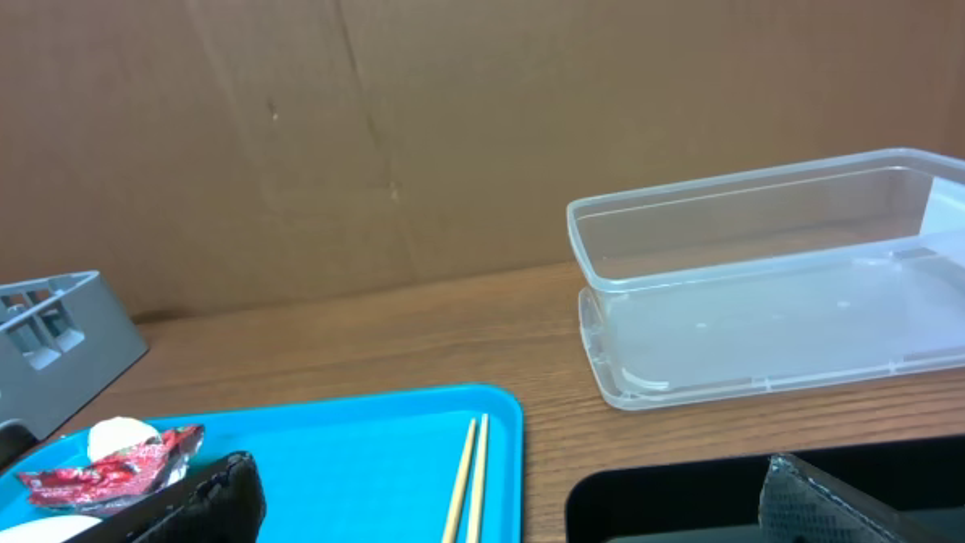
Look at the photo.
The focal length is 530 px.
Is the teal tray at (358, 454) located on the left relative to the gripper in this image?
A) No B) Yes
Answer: B
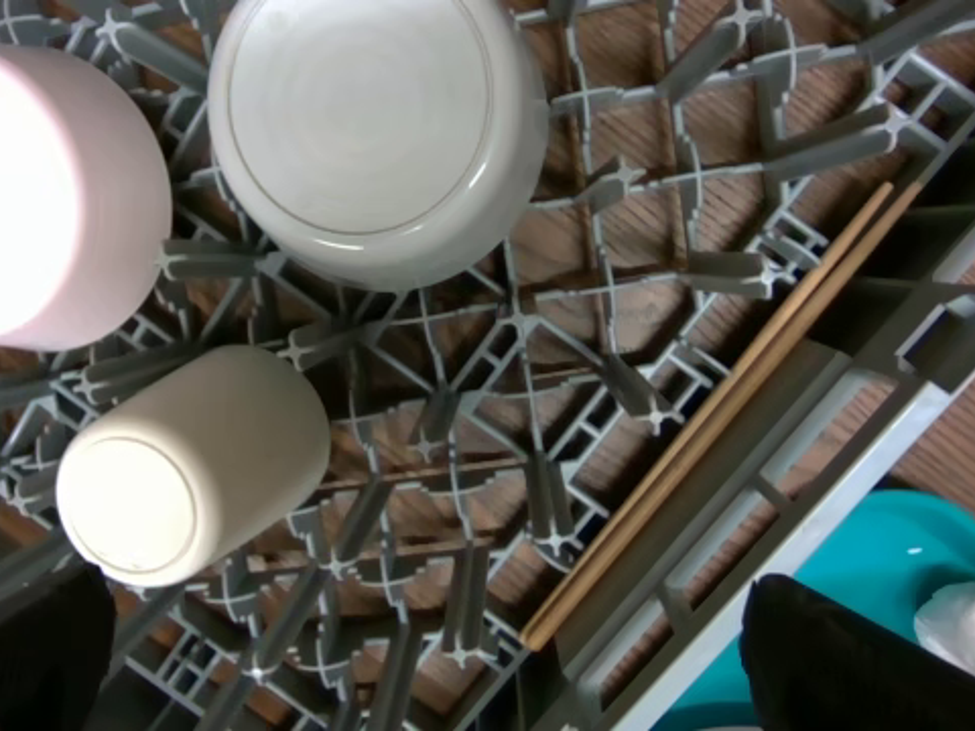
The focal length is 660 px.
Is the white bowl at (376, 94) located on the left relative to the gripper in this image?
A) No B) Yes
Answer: B
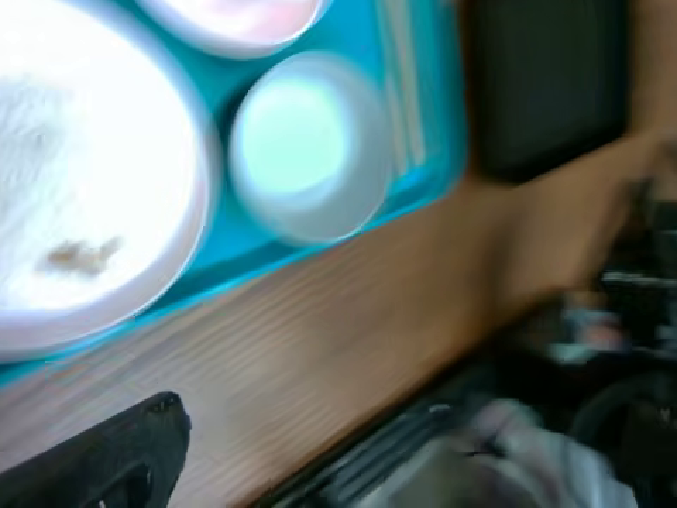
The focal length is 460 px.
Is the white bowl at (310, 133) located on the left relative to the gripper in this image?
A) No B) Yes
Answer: B
